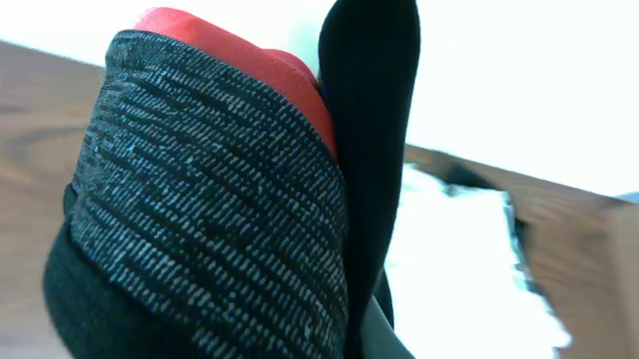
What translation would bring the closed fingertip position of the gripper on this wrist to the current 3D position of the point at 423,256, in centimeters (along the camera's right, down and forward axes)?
(10.4, 4.2, 22.0)

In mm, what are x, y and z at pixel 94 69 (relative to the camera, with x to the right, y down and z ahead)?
(-227, -111, 327)

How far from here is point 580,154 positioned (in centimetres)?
42.3

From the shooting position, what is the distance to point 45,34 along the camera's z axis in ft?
0.941

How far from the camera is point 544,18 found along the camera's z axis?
227mm

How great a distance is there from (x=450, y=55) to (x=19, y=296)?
15.80 inches

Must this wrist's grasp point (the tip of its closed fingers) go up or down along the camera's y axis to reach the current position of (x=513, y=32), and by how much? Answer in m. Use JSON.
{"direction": "up", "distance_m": 0.144}

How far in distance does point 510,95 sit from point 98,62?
410 millimetres

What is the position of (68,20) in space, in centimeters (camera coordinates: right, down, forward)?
(-20.6, -13.1, 26.6)

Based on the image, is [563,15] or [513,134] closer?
[563,15]

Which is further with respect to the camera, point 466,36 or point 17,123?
point 17,123

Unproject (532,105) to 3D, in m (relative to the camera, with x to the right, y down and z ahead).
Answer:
(0.220, -0.074, 0.327)

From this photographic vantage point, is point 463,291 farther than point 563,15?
Yes

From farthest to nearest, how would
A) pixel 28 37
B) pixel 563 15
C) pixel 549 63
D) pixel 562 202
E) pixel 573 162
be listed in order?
pixel 562 202 > pixel 573 162 > pixel 28 37 > pixel 549 63 > pixel 563 15

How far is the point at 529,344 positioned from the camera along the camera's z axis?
0.320 m

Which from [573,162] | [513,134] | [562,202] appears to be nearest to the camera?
[513,134]

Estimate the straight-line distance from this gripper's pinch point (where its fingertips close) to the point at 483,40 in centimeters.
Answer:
24.9

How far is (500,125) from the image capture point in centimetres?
36.9

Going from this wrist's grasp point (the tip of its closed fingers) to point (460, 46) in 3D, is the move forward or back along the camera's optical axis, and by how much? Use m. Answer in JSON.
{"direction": "forward", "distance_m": 0.164}

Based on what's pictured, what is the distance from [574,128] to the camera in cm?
36.3

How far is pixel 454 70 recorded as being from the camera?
287mm

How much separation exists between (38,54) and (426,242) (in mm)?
423

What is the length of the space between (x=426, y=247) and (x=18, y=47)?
440 mm

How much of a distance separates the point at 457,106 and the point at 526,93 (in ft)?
0.204

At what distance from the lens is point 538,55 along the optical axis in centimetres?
26.1

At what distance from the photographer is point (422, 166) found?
17.07 inches

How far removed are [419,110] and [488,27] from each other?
0.124 meters
